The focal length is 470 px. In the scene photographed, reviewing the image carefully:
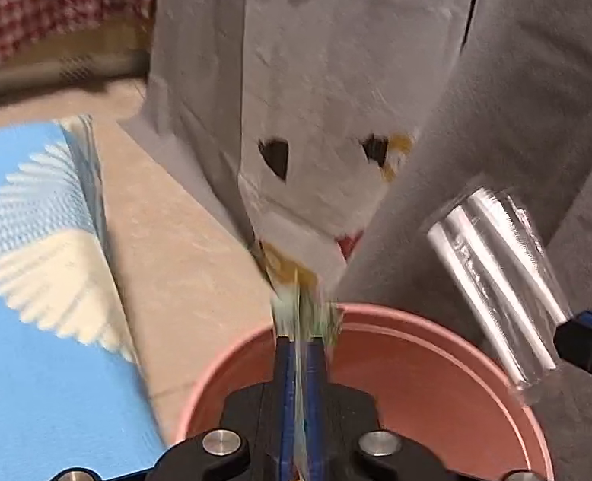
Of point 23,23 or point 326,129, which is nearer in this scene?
point 326,129

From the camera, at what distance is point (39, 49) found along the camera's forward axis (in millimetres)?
989

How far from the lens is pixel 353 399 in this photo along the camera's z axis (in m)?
0.097

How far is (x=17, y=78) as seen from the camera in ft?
3.304

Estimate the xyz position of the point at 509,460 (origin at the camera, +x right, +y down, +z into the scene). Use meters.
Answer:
(0.157, 0.164, 0.294)

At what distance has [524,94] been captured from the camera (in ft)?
0.923

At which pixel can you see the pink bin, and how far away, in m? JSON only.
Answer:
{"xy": [453, 346], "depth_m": 0.340}

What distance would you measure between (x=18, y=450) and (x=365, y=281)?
31.3cm

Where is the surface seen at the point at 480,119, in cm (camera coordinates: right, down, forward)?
(12.9, -8.4, 30.1)

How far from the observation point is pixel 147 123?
40.12 inches

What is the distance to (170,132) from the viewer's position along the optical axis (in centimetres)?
96.9

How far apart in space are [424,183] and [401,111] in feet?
0.393

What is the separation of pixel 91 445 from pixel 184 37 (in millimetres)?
805

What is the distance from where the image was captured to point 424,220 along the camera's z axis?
0.354 m

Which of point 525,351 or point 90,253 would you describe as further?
point 90,253

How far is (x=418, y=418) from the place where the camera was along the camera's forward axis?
37.8 cm

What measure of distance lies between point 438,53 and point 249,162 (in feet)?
1.134

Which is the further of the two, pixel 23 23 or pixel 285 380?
pixel 23 23
